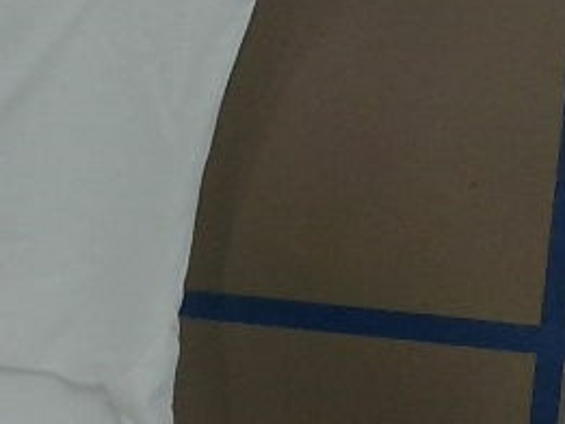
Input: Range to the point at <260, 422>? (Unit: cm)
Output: Roughly 36.8 cm.
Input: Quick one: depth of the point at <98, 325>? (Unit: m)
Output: Roughly 0.361 m.
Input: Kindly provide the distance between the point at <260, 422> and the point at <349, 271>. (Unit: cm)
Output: Roughly 6.2 cm.
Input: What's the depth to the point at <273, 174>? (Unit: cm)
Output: Roughly 35.7 cm.
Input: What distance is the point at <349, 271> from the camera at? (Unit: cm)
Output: Roughly 35.9 cm.
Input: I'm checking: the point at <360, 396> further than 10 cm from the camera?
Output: Yes.
